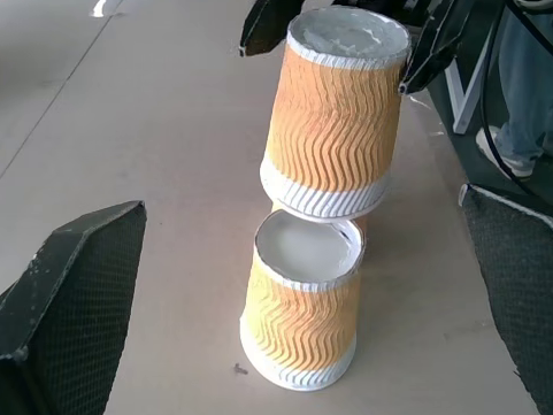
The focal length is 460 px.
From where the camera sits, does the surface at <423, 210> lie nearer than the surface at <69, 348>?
No

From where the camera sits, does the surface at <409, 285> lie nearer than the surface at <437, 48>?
No

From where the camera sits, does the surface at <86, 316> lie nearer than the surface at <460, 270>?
Yes

